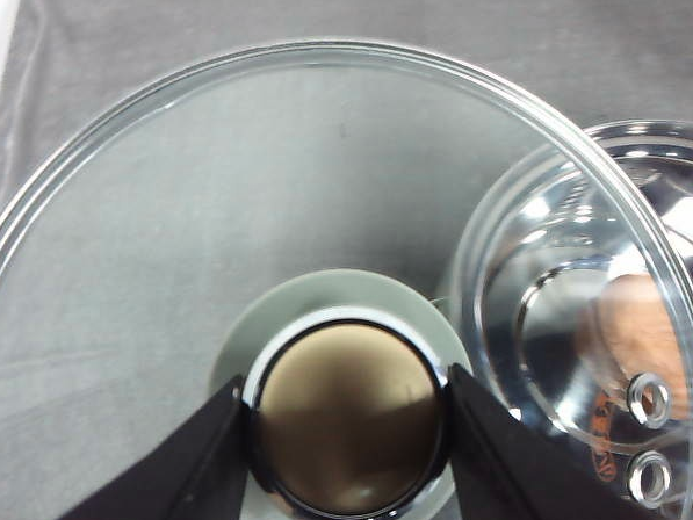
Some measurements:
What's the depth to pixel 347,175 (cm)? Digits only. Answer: 48.7
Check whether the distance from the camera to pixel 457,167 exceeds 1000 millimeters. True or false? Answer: false
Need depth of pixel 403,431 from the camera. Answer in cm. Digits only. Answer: 10.6
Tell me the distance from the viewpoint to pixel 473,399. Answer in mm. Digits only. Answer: 107
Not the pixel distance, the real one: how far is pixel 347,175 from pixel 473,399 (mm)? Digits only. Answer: 395
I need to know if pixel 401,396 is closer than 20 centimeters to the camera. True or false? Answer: true
